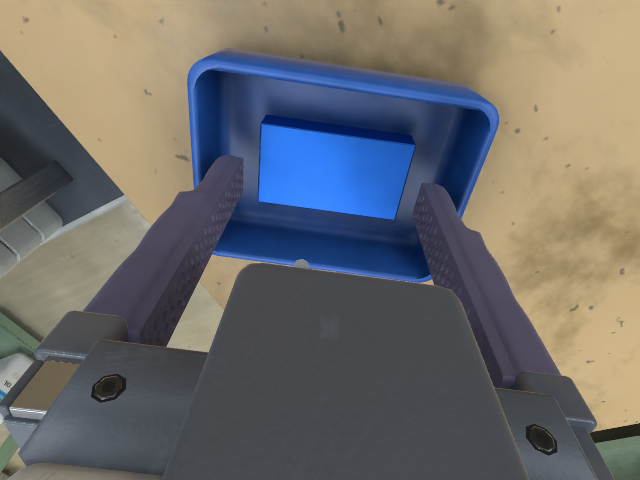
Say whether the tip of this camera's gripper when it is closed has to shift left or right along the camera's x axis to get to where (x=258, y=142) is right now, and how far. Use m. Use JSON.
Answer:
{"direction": "left", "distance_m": 0.035}

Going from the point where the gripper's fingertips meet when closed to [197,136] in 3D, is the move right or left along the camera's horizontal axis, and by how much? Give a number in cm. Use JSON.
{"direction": "left", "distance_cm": 5.4}

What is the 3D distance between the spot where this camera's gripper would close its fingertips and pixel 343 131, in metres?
0.025

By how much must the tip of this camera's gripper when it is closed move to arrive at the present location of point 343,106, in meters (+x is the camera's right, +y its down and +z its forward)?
(0.006, -0.037, 0.003)

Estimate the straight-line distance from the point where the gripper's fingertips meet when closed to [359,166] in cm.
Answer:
1.7

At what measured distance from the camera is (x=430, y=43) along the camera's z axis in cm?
15.8

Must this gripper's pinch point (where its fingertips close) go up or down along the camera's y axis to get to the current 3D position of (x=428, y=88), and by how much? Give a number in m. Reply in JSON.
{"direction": "up", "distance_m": 0.034}

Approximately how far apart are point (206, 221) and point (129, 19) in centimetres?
10.8

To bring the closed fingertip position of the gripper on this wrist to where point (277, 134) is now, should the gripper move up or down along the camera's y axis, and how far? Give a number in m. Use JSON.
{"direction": "up", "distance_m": 0.023}

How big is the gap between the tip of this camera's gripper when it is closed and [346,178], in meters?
0.012

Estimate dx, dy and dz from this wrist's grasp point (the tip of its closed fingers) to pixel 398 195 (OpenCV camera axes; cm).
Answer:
(3.3, 0.2, 1.2)

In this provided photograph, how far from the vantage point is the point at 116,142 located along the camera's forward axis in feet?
0.621

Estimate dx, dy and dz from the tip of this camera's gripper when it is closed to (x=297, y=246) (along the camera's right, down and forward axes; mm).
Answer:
(-17, 27, 26)

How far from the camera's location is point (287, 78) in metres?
0.136

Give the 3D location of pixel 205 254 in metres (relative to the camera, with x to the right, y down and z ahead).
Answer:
(-0.037, 0.005, 0.120)

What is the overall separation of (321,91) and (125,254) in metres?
1.301

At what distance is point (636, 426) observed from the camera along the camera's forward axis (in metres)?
1.691

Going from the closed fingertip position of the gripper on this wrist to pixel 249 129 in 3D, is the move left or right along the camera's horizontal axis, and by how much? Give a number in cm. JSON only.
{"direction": "left", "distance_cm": 3.9}

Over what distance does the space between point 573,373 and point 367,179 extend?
0.749 ft

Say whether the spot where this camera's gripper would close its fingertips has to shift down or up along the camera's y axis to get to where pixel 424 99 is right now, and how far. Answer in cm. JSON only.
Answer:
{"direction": "up", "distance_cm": 2.8}
